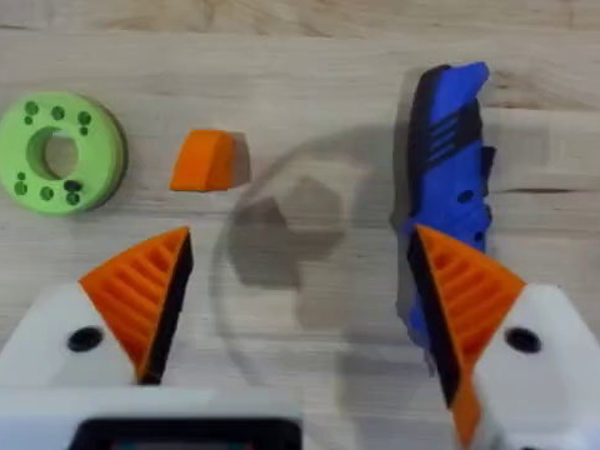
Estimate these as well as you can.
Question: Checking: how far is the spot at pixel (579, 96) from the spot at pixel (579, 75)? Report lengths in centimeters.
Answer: About 1.5cm

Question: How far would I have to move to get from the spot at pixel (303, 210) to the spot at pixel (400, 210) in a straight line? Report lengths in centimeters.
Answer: About 7.2cm

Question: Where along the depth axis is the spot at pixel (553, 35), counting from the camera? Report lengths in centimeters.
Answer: About 32.7cm

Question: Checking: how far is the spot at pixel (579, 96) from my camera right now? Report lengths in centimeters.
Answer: About 33.0cm

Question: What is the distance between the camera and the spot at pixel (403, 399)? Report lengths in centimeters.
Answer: About 35.3cm

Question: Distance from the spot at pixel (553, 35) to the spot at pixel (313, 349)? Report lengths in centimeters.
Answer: About 28.8cm

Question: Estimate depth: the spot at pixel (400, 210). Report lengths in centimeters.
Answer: About 34.0cm

